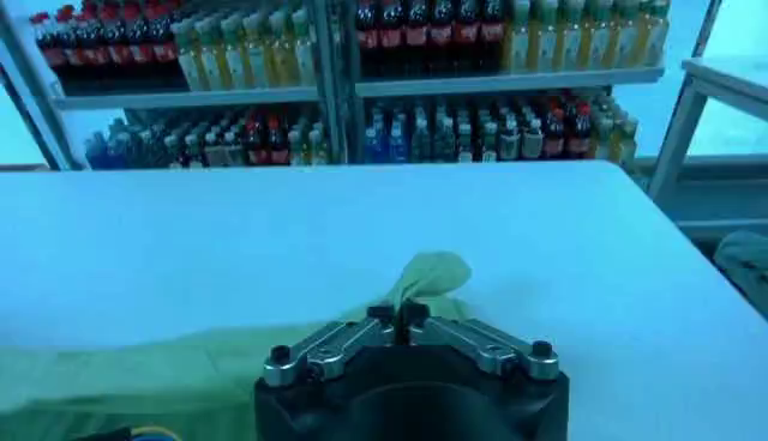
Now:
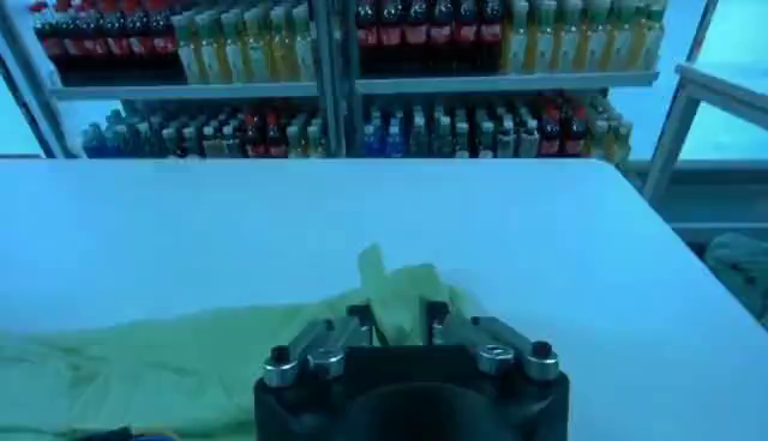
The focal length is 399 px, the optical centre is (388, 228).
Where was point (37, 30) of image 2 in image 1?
[39, 41]
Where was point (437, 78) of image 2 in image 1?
[438, 78]
